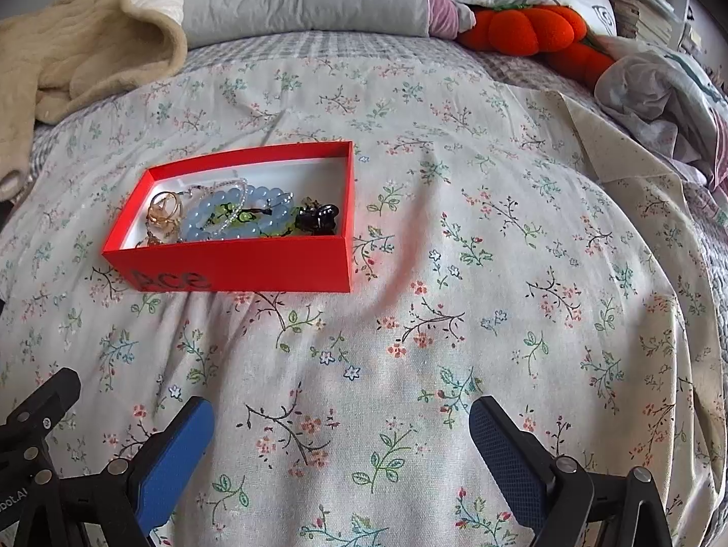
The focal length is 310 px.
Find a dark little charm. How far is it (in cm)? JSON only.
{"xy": [318, 220], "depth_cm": 16.9}
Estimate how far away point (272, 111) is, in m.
0.356
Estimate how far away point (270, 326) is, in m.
0.196
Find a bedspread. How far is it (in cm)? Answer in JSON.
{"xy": [340, 491], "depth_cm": 14.4}
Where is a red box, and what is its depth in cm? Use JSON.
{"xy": [312, 264], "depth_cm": 18.0}
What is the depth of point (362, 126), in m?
0.322
